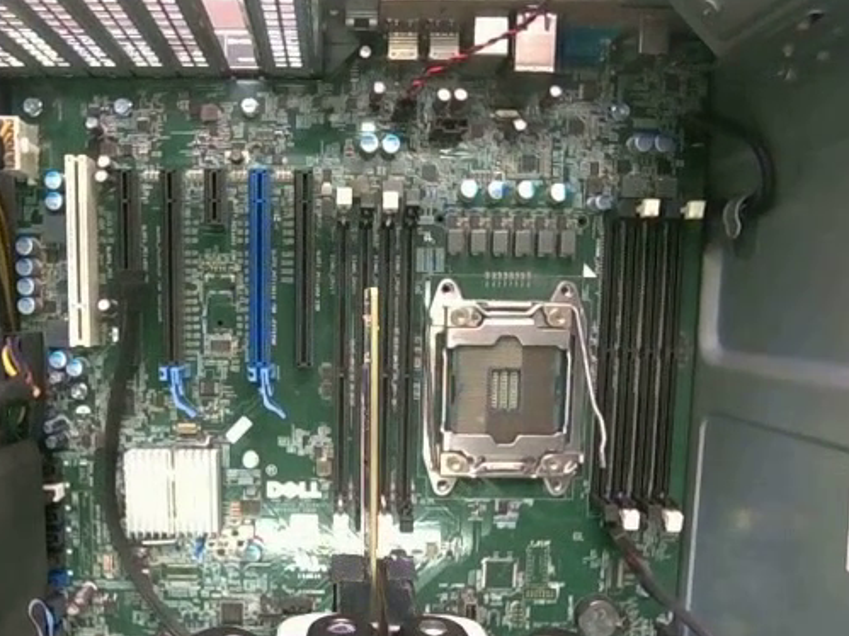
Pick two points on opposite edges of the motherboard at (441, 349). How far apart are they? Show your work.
Physical size ≈ 30.4 cm
Edges: (50, 358), (693, 344)
Apparent size = √((693 - 50)² + (358 - 344)²) = 643 px
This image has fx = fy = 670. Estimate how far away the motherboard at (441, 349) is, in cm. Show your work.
Depth = focal length × physical size / apparent size = 670 × 30.4 / 643 = 31.7 cm
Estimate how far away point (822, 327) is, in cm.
24.2
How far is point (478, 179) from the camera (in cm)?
31.0
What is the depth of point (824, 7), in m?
0.212
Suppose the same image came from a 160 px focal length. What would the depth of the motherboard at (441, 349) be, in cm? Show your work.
Depth = focal length × physical size / apparent size = 160 × 30.4 / 643 = 7.6 cm
